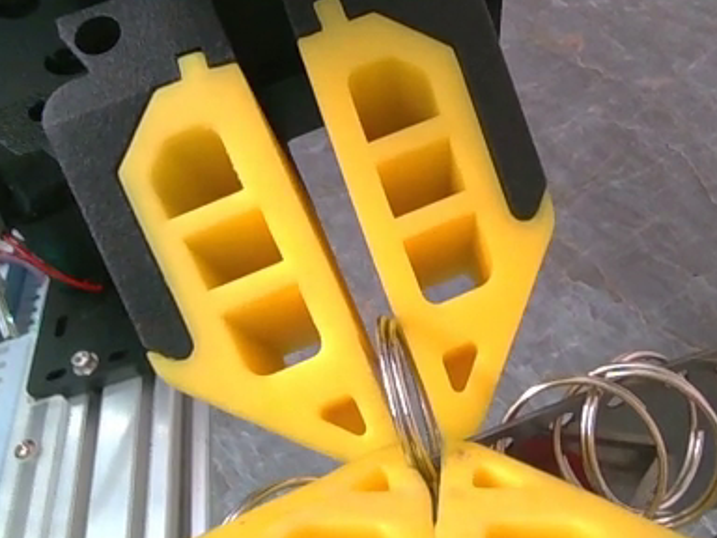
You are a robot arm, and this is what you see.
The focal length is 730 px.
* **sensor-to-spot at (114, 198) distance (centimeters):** 10.1
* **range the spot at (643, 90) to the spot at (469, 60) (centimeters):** 39.7
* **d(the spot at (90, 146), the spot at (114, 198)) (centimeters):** 0.8
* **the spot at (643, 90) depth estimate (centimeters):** 44.8
